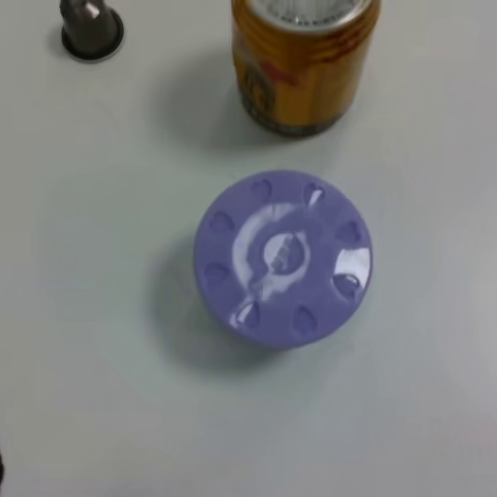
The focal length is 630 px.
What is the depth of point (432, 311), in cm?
30.4
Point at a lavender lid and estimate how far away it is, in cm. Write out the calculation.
Location: (284, 254)
Endpoints: (201, 221), (364, 295)
Span in pixels = √((364 − 201)² + (295 − 221)²) = 179 px
Actual span ≈ 7.5 cm
Distance = focal length × actual span / span in pixels = 630 × 7.5 / 179 = 26.4 cm
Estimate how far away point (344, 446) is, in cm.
28.6
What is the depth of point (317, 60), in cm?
27.0
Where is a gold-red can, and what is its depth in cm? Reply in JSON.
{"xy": [299, 51], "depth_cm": 26.5}
